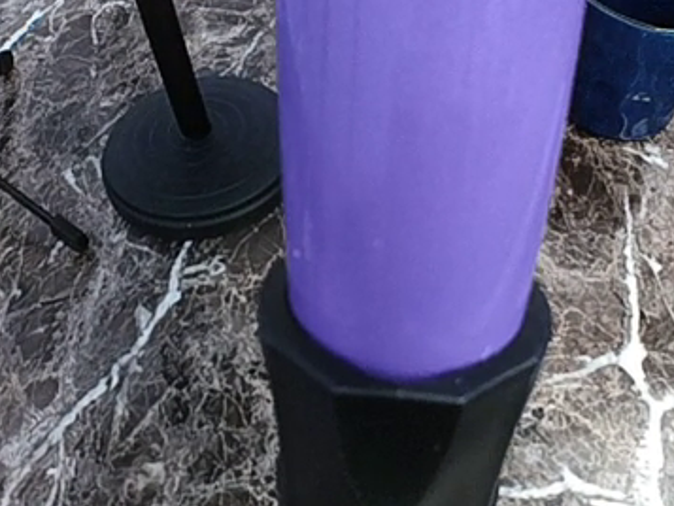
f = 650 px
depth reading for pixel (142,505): 242 mm.
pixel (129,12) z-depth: 446 mm.
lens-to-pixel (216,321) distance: 292 mm.
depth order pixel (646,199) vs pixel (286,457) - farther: Pixel (646,199).
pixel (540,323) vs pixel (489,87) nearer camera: Pixel (489,87).
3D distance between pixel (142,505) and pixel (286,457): 187 mm.
